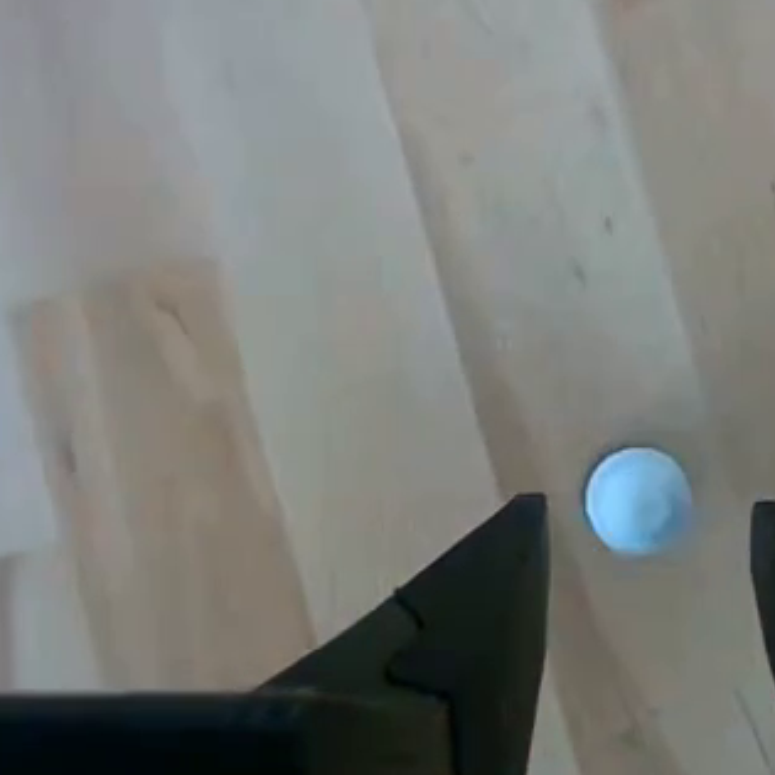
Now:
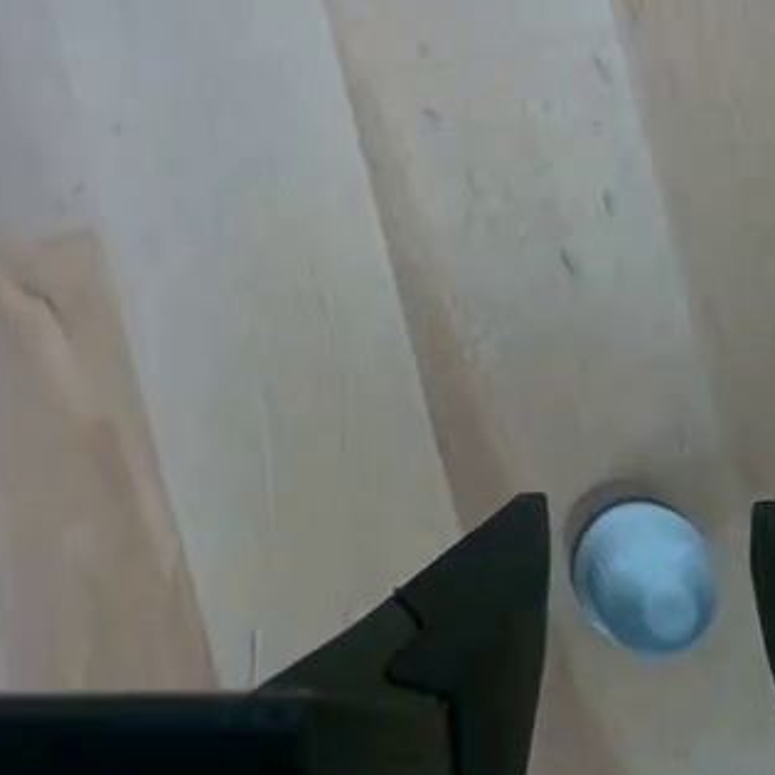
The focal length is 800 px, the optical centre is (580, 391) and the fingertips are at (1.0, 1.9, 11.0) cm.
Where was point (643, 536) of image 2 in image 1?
[642, 473]
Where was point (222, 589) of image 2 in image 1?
[310, 537]
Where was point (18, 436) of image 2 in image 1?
[152, 419]
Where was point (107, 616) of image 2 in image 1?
[221, 558]
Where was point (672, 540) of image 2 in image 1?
[667, 476]
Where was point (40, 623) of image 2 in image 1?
[170, 568]
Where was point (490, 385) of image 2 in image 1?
[519, 369]
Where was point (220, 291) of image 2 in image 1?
[306, 301]
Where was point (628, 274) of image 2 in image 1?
[626, 282]
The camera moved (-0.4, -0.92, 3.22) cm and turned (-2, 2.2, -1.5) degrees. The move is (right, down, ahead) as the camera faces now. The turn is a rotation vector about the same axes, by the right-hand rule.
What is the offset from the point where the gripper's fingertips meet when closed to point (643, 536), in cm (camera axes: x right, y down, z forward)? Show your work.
Match in image 1: (642, 473)
Lens distortion: small
Without the rotation = (642, 473) rotated by (2, -2.2, 1.5) degrees = (609, 446)
Shift in y = 446 - 536 = -90 px
Pixels from centre = 446 - 391 = 55 px
Depth = (focal length * move down - pixels from centre * move ahead) / shift = (800 * (-0.92) - 55 * 3.22) / (-90) = (-736 - 177.1) / (-90) = -913.1 / (-90) = 10.1 cm
Right of the camera = (x - centre x) * depth / focal length = (643 - 580) * 10.1 / 800 = 0.8 cm
Down from the camera = (y - centre y) * depth / focal length = (536 - 391) * 10.1 / 800 = 1.8 cm
Offset = (right, down, depth) - fingertips = (0.8, 1.8, 10.1) - (1.0, 1.9, 11.0) = (-0.2, -0.1, -0.9) cm
Between the fingers? yes
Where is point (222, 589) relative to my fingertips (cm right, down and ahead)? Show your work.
Match in image 1: (310, 537)
Lens distortion: small
Without the rotation = (310, 537) rotated by (2, -2.2, 1.5) degrees = (274, 503)
Shift in y = 503 - 589 = -86 px
Pixels from centre = 503 - 391 = 112 px
Depth = (focal length * move down - pixels from centre * move ahead) / shift = (800 * (-0.92) - 112 * 3.22) / (-86) = (-736 - 360.64) / (-86) = -1096.64 / (-86) = 12.8 cm
Right of the camera = (x - centre x) * depth / focal length = (222 - 580) * 12.8 / 800 = -5.7 cm
Down from the camera = (y - centre y) * depth / focal length = (589 - 391) * 12.8 / 800 = 3.2 cm
Offset = (right, down, depth) - fingertips = (-5.7, 3.2, 12.8) - (1.0, 1.9, 11.0) = (-6.7, 1.3, 1.8) cm
Between the fingers? no
